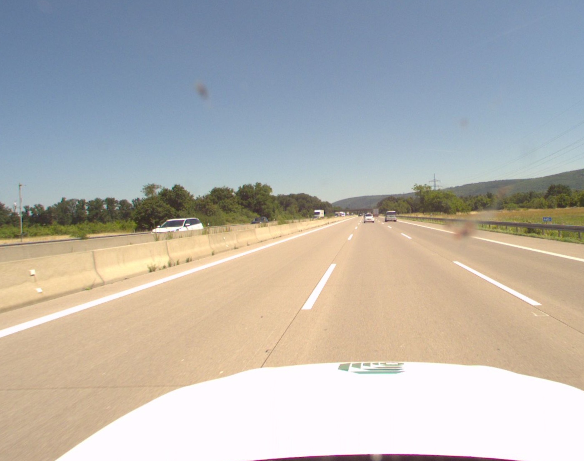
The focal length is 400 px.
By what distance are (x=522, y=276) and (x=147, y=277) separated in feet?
30.7

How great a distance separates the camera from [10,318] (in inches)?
294

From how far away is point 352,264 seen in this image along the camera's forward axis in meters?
12.1

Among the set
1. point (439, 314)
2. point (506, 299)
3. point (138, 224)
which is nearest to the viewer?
point (439, 314)

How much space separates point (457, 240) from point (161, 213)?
61.1 metres

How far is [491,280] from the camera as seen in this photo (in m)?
8.24

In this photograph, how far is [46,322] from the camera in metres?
6.99

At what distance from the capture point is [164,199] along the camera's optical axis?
76403 mm

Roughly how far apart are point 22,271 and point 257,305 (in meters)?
4.56

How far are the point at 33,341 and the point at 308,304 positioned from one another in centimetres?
371

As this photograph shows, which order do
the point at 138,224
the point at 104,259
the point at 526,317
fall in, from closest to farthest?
the point at 526,317 → the point at 104,259 → the point at 138,224

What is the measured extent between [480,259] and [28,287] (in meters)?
11.2

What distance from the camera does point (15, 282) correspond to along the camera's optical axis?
27.5ft

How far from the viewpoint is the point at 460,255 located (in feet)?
43.0

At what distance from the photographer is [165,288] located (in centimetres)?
952

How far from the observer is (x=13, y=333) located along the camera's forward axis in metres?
6.42

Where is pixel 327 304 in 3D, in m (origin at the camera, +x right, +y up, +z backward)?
(0.65, -1.22, -6.83)

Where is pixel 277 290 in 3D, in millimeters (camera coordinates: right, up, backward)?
(-211, -1192, -8572)

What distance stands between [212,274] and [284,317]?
558 centimetres

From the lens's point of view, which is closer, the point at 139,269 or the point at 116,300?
the point at 116,300

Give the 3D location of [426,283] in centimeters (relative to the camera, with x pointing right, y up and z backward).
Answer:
(291, -112, -830)

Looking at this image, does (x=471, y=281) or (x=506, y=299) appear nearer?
(x=506, y=299)

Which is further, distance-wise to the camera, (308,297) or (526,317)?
(308,297)
